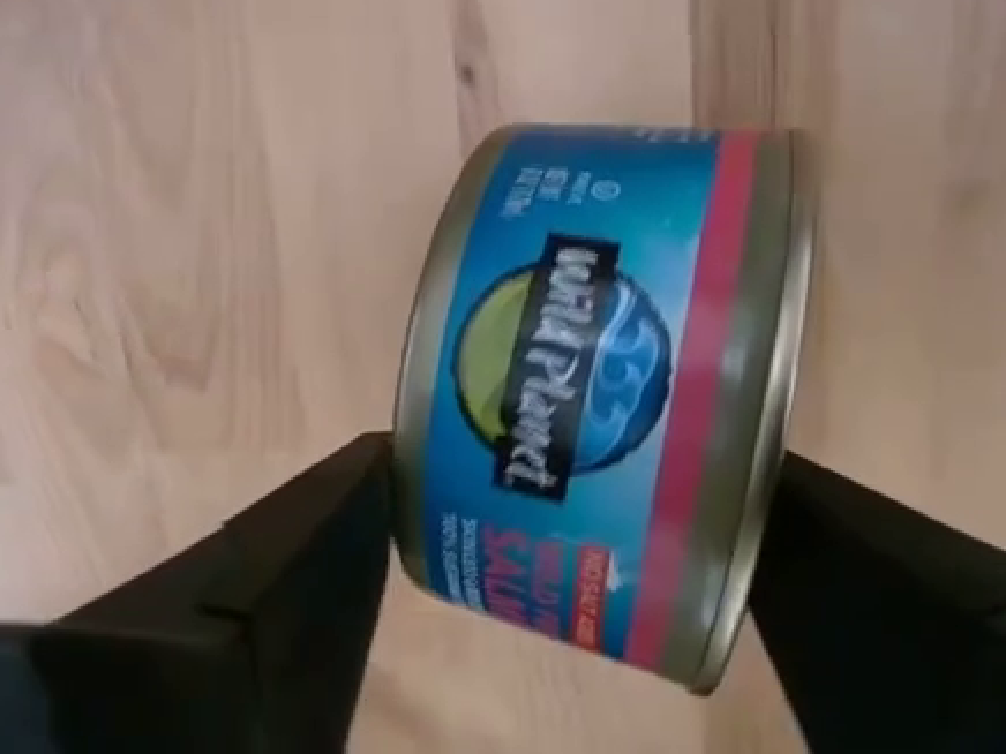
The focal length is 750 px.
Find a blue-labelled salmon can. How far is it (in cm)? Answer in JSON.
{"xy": [605, 326], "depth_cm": 8.2}
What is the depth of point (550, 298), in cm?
8.5
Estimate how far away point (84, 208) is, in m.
0.189
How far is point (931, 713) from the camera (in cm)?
6.3
